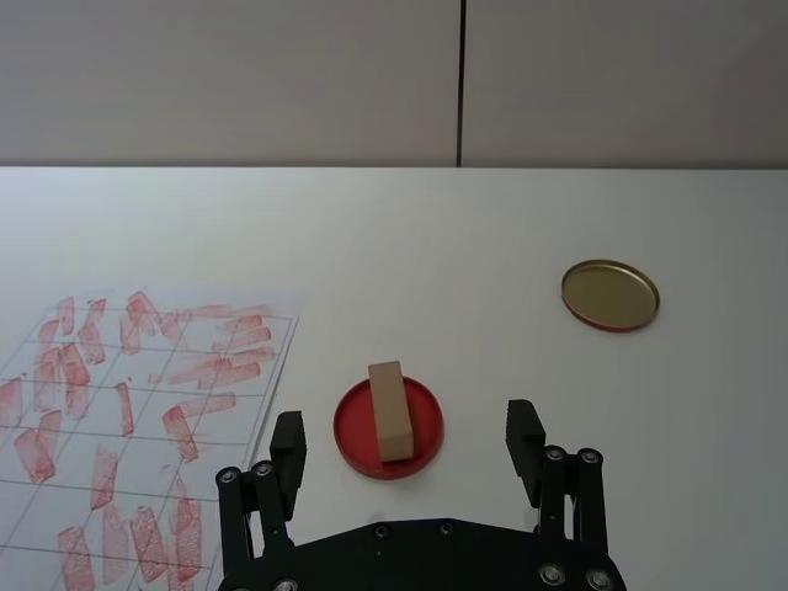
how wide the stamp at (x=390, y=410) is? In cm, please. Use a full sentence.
The physical width of the stamp at (x=390, y=410) comes out to 1.7 cm.
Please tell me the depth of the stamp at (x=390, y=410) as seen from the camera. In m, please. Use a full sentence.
From the viewpoint of this photo, the stamp at (x=390, y=410) is 0.252 m away.
